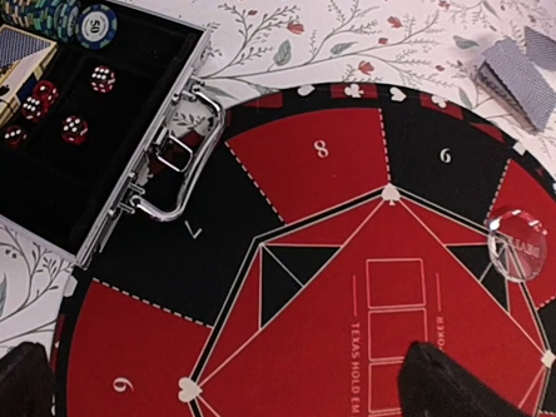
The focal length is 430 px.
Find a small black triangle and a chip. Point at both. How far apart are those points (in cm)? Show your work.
Small black triangle: at (279, 286), depth ≈ 27.9 cm
Chip: at (95, 29), depth ≈ 34.1 cm
Offset in the image plane ≈ 24.4 cm
Depth offset = 34.1 − 27.9 = 6.2 cm
Straight-line distance = √(offset in the image plane² + depth offset²) = √(24.4² + 6.2²) = 25.2 cm
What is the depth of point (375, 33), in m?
0.38
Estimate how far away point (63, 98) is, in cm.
31.7
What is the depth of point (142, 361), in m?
0.25
